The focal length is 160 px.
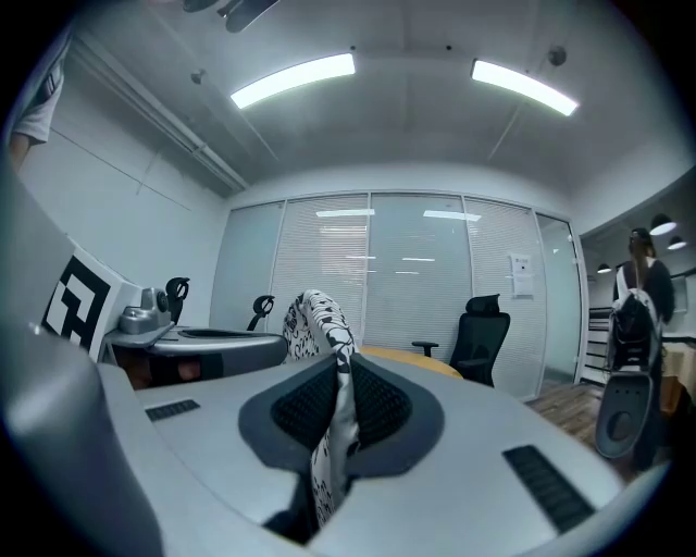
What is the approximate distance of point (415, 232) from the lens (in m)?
1.610

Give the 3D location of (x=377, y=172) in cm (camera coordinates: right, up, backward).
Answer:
(36.7, 128.8, -183.7)

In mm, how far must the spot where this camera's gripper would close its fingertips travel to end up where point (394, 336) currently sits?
1524

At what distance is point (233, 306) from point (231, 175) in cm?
190.4

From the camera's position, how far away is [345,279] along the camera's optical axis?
1666 mm

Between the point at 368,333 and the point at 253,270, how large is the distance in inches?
61.62

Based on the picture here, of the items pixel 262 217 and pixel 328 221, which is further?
pixel 262 217

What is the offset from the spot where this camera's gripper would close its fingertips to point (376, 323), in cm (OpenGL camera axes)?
(27.9, -41.2, -141.7)

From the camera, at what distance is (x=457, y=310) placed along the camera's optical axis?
4.554 ft

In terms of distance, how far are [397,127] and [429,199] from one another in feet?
4.357

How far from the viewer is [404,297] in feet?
4.978

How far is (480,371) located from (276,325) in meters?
1.877

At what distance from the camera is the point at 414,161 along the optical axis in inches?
69.66

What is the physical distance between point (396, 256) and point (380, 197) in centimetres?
73.2

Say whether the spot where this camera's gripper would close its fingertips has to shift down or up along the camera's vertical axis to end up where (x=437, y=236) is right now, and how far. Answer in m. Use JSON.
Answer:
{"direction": "up", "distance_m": 0.455}

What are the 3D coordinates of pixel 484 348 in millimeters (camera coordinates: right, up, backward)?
(1006, -544, -946)

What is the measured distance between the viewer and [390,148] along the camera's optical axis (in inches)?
73.44

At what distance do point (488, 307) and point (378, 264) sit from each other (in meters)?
1.059

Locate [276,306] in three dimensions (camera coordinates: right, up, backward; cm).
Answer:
(-81.8, -35.3, -176.2)

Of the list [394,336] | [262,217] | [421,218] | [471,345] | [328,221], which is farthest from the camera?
[262,217]

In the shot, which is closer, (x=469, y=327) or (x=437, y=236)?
(x=469, y=327)

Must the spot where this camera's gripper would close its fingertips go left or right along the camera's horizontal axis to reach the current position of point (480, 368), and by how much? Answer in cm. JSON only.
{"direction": "right", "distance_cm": 79.6}

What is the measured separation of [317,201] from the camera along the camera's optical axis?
1918 millimetres

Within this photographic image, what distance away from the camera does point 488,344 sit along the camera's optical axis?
3.041 ft

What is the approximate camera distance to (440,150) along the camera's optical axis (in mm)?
1723

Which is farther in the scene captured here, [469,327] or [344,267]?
[344,267]

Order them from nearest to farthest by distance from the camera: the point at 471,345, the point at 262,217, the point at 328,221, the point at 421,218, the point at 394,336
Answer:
the point at 471,345 < the point at 394,336 < the point at 421,218 < the point at 328,221 < the point at 262,217
